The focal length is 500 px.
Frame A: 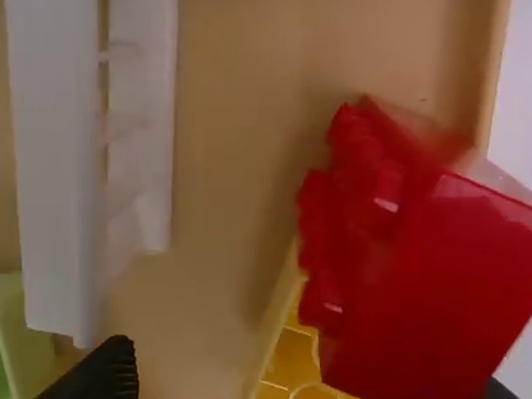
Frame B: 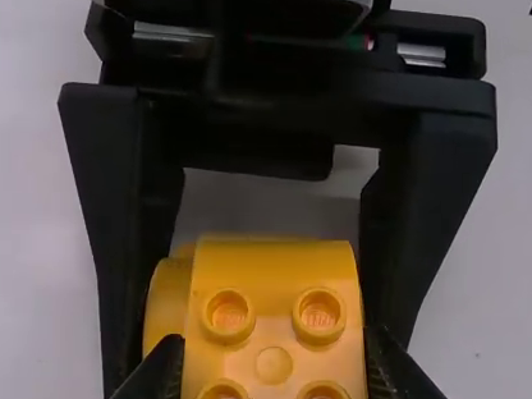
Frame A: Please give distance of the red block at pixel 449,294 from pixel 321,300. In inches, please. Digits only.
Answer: 0.6
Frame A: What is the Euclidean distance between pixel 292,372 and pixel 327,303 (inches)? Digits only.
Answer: 2.3
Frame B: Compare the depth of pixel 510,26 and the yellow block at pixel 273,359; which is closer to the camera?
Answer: yellow block at pixel 273,359
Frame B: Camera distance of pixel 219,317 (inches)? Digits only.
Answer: 3.6
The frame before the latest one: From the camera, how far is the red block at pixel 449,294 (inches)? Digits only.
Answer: 2.3
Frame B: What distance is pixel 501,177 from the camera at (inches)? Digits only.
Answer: 7.6
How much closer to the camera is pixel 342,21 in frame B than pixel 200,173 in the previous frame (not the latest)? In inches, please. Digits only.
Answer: 1.6
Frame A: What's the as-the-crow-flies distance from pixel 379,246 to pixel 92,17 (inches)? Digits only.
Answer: 2.1
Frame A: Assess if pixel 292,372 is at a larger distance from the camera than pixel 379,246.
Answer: yes
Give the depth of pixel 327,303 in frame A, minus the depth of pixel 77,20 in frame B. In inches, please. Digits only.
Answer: -7.1
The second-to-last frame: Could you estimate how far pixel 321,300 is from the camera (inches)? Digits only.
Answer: 2.6
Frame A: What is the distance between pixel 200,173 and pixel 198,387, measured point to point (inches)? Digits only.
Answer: 2.6
